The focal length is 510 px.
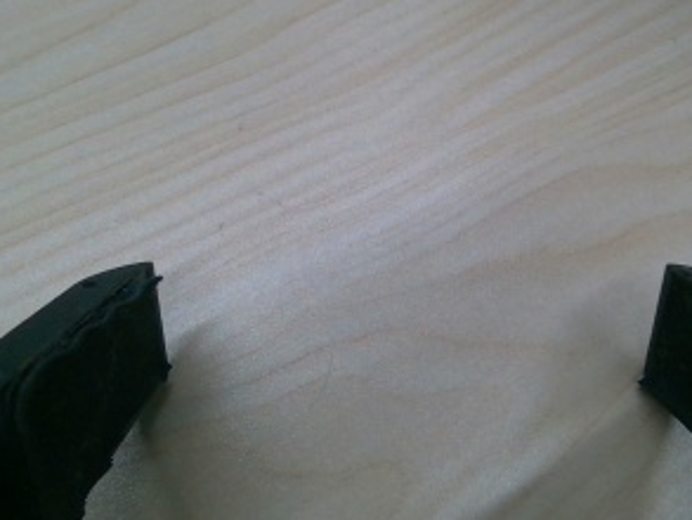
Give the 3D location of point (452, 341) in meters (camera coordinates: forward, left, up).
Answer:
(0.101, -0.021, -0.016)

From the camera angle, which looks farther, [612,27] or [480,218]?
[612,27]

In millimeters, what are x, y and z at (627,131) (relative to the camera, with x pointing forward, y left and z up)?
(124, -70, 32)

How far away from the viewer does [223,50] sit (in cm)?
13.8

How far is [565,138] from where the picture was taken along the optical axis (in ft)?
0.405

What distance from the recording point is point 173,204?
11.6 centimetres

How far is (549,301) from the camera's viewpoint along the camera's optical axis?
0.104 meters

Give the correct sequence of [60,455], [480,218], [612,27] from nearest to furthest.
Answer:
[60,455] → [480,218] → [612,27]

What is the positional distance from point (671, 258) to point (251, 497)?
0.098 metres

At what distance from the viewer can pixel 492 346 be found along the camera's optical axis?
0.100 metres

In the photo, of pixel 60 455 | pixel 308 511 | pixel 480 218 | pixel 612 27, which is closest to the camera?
pixel 60 455

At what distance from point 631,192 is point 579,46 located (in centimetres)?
4.8

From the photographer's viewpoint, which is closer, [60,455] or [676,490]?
[60,455]

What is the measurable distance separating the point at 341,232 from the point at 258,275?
0.020 meters

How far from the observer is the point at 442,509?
0.287ft

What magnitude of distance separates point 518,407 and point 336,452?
1.37 inches

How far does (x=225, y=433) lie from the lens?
0.308ft

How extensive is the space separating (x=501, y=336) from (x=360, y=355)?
28mm

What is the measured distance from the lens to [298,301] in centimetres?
10.5

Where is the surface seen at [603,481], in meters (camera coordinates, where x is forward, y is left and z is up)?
(0.089, -0.046, -0.039)

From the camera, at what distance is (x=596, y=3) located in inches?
5.74

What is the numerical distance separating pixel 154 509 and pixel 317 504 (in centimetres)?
2.8

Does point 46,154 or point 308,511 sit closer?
point 308,511
